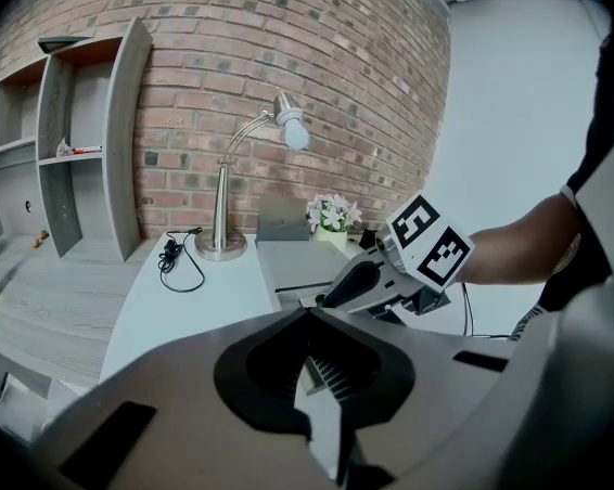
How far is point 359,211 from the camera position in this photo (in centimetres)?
54.2

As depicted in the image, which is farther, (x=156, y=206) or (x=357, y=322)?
(x=156, y=206)

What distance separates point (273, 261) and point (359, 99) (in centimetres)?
65.4

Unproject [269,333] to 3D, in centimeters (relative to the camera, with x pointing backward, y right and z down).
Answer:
(-7.1, -1.7, 4.1)

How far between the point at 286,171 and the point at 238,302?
425 mm

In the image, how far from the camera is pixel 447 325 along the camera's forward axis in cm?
36.4

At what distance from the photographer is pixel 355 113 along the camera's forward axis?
0.492m

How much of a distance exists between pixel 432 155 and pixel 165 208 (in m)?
1.356

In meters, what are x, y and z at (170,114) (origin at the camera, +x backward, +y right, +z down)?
(-0.284, -0.373, -0.347)

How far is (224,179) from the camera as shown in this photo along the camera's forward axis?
0.364m

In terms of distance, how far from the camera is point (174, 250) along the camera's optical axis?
358 millimetres

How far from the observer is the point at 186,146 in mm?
351

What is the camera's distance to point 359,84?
43.1cm

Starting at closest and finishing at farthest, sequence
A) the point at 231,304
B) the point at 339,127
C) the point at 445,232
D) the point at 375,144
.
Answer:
1. the point at 445,232
2. the point at 231,304
3. the point at 339,127
4. the point at 375,144

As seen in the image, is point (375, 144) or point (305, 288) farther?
point (375, 144)

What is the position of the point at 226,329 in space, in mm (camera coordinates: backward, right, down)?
(-73, -40, 42)

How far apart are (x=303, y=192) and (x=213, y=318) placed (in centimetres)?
48.2

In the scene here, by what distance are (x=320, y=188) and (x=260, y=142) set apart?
272mm

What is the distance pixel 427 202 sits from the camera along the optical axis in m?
0.148

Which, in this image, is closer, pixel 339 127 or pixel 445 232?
pixel 445 232

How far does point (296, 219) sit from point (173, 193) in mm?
400

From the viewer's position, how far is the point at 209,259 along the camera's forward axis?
15.55 inches

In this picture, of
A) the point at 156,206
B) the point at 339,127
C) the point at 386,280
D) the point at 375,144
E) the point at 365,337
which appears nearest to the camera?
the point at 365,337
